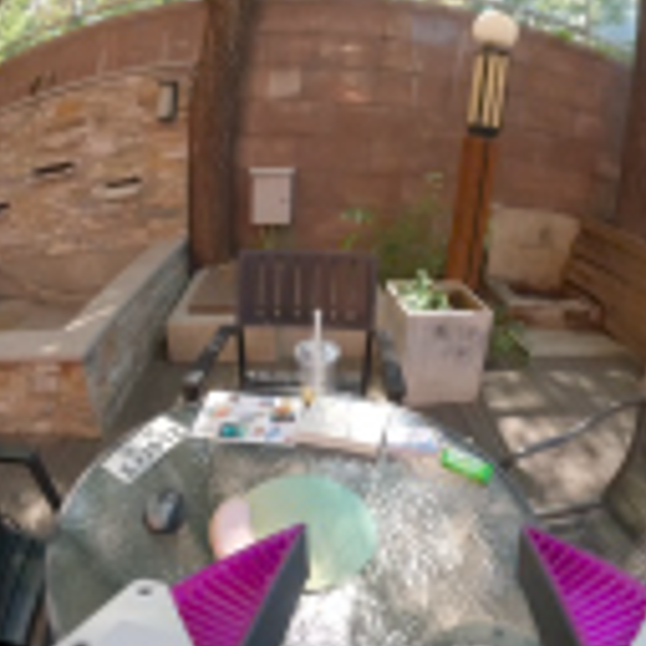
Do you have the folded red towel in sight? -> no
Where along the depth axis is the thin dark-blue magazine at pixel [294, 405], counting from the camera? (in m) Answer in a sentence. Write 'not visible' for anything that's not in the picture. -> not visible
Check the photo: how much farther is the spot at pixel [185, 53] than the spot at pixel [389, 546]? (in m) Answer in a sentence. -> Compared with the spot at pixel [389, 546], the spot at pixel [185, 53] is farther from the lens by 2.36 m.
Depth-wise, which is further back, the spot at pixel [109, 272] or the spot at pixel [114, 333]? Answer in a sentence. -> For the spot at pixel [109, 272] versus the spot at pixel [114, 333], the deeper object is the spot at pixel [109, 272].
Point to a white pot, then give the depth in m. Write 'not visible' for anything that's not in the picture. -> [439, 338], 2.01 m
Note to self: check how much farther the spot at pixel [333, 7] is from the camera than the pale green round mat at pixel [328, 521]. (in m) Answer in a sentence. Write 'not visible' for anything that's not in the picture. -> The depth of the spot at pixel [333, 7] exceeds that of the pale green round mat at pixel [328, 521] by 2.27 m.
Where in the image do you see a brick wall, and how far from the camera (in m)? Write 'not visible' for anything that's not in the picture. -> [353, 119], 3.29 m
